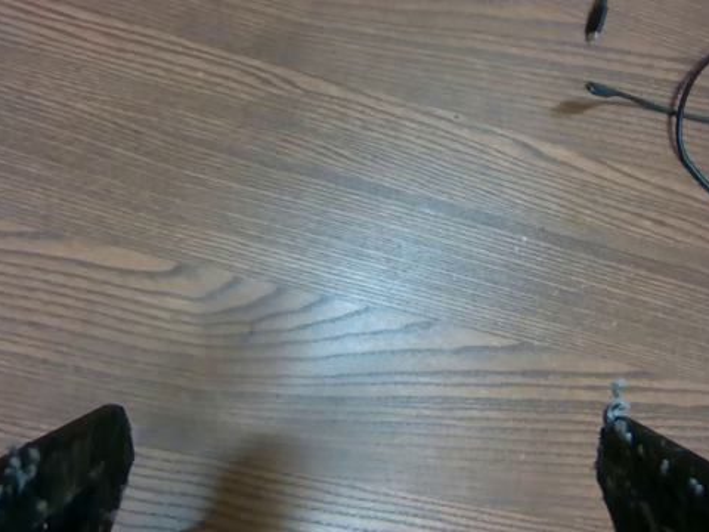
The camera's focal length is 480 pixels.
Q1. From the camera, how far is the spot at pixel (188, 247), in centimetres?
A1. 33.5 centimetres

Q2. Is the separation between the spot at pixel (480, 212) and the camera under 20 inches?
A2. yes

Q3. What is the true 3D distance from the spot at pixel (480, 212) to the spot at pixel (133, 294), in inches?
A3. 10.1 inches

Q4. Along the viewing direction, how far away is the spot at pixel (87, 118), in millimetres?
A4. 339 millimetres

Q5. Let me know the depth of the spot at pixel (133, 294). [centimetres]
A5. 32.6 centimetres

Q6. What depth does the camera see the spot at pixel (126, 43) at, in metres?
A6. 0.350 metres

